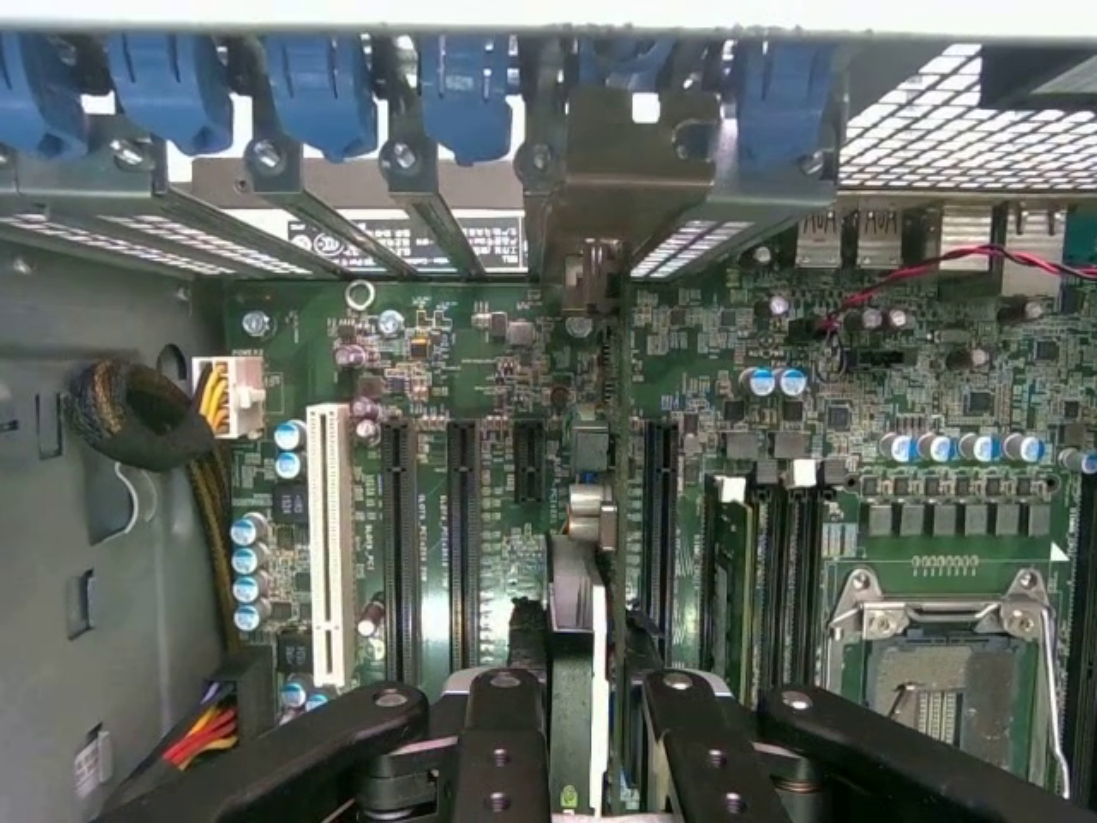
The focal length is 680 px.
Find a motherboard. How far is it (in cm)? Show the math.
Pixel: (851, 506)
Edges: (233, 453), (1077, 533)
Apparent span = √((1077 − 233)² + (533 − 453)²) = 848 px
Physical span ≈ 27.5 cm
Depth = focal length × physical span / apparent span = 680 × 27.5 / 848 = 22.1 cm
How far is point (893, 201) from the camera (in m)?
0.181
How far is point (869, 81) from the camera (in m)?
0.103
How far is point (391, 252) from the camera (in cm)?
16.6
